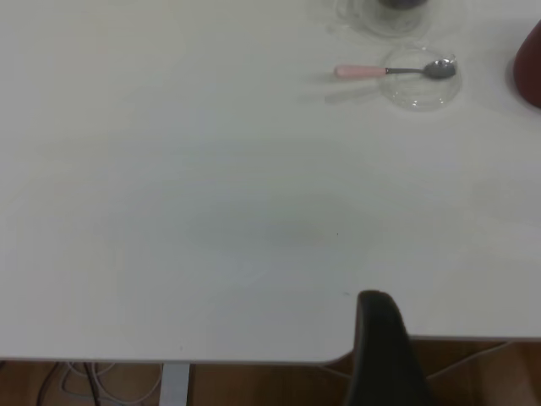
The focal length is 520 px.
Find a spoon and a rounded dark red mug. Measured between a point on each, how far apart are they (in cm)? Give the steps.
Spoon: at (438, 69), depth ≈ 57.0 cm
Rounded dark red mug: at (527, 69), depth ≈ 53.4 cm
Offset in the image plane ≈ 8.0 cm
Depth offset = 57.0 − 53.4 = 3.6 cm
Straight-line distance = √(offset in the image plane² + depth offset²) = √(8.0² + 3.6²) = 8.8 cm
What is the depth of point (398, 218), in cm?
50.2
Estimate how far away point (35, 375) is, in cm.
126.3
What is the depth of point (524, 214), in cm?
50.3
